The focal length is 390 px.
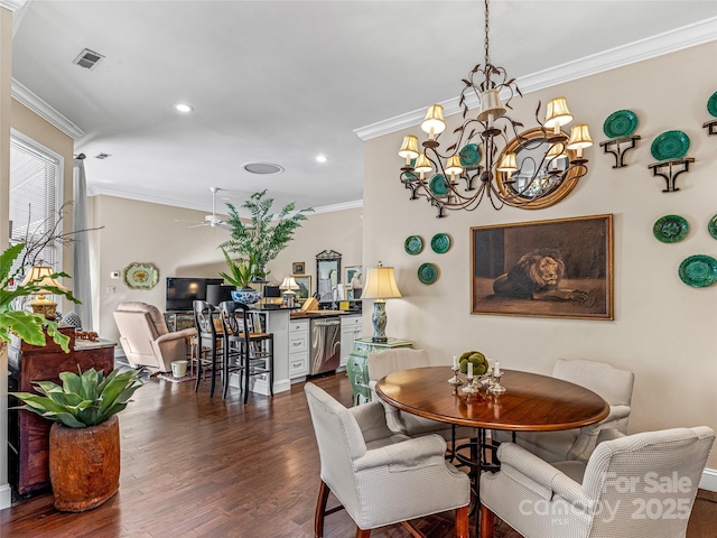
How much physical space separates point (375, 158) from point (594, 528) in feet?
11.9

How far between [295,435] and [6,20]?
3.51 m

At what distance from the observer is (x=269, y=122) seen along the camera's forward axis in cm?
405

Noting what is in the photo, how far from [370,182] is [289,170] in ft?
6.19

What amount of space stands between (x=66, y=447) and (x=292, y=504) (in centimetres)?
139

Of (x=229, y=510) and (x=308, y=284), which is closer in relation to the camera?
(x=229, y=510)

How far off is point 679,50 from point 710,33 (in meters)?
0.17

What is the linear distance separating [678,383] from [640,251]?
924 mm

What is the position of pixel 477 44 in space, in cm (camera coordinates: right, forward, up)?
(84, 275, 159)

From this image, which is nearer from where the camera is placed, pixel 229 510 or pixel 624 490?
pixel 624 490

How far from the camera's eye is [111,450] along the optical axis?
2.44m

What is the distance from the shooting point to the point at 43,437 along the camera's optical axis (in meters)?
2.48

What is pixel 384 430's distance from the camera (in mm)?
2297

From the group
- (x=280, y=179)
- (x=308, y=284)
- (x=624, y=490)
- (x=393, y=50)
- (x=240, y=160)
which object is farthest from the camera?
(x=308, y=284)

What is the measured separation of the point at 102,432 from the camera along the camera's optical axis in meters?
2.40

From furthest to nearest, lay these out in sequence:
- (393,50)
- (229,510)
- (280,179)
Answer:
(280,179) > (393,50) > (229,510)

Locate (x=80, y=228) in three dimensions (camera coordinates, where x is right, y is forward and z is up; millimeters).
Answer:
(-3007, 4215, 442)

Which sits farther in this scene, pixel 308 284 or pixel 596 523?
pixel 308 284

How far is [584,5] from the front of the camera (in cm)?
239

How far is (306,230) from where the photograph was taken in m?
8.59

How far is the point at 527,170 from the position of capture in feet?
10.8

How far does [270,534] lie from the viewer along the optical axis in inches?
83.0

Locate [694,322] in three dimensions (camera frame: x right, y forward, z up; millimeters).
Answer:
(2228, 2592, -353)
